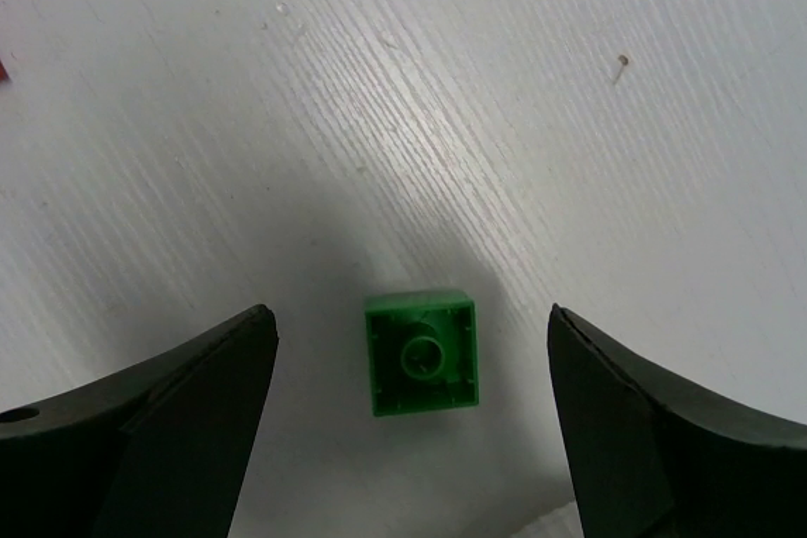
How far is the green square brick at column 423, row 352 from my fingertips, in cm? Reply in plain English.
From the fingertips, the distance to the green square brick at column 423, row 352 comes to 1.8 centimeters.
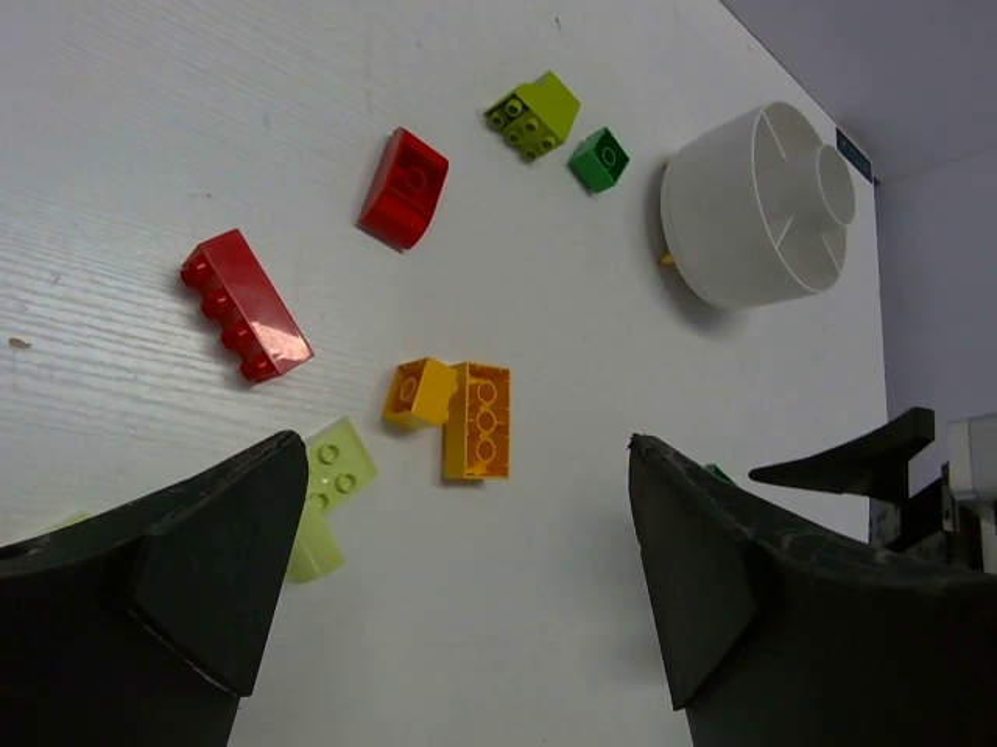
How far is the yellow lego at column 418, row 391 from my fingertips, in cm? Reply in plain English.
From the fingertips, the distance to the yellow lego at column 418, row 391 comes to 16.0 centimeters.
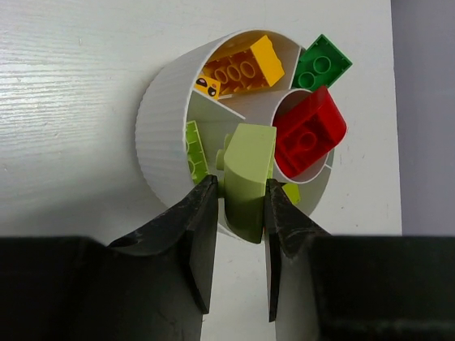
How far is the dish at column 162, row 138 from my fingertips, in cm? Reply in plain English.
From the fingertips, the distance to the dish at column 162, row 138 comes to 7.0 centimeters.
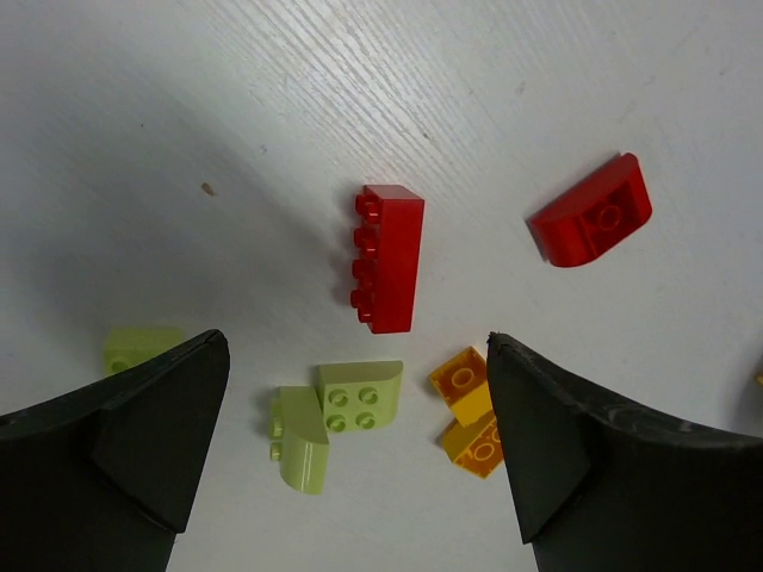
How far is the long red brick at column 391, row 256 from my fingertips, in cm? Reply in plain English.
From the fingertips, the distance to the long red brick at column 391, row 256 comes to 6.5 centimeters.
